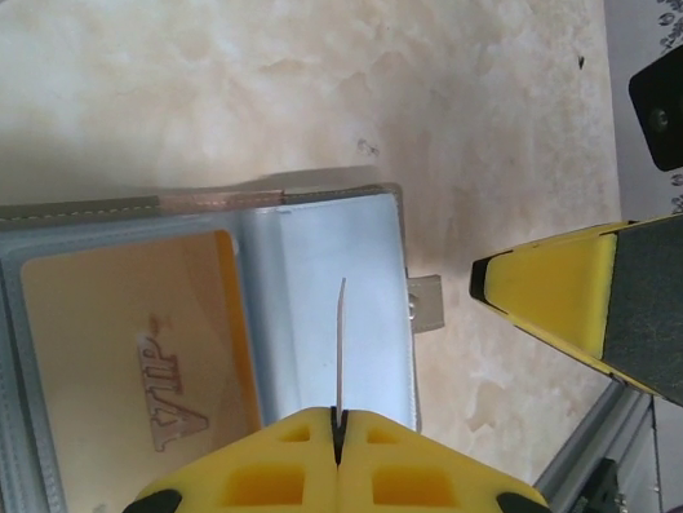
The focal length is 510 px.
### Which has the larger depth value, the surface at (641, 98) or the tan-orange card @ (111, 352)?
The surface at (641, 98)

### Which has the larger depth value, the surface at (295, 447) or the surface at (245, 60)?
The surface at (245, 60)

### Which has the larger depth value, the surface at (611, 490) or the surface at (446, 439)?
The surface at (611, 490)

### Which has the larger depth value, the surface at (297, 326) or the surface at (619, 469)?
The surface at (619, 469)

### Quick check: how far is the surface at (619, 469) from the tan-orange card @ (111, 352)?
51.8 centimetres

